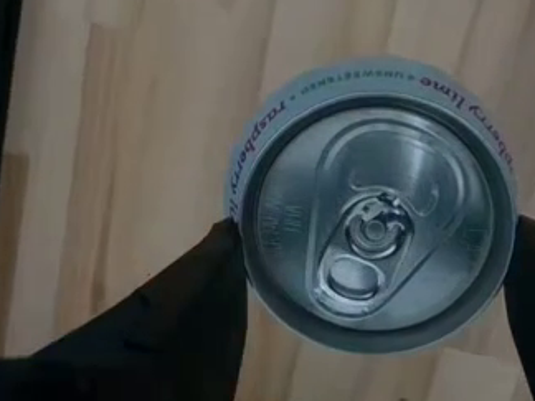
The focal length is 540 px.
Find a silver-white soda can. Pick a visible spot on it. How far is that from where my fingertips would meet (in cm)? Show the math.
Where the fingertips would meet: at (362, 249), depth ≈ 11.0 cm
Silver-white soda can: at (372, 207), depth ≈ 10.1 cm
Forward = object depth - fingertip depth = 10.1 - 11.0 = -0.9 cm
Right of the fingertips ≈ 0.1 cm
Down from the fingertips ≈ -0.9 cm
Straight-line distance = √(forward² + right² + down²) = √((-0.9)² + 0.1² + (-0.9)²) = 1.3 cm
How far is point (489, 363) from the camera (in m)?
0.27
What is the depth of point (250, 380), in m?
0.29
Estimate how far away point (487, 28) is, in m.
0.25
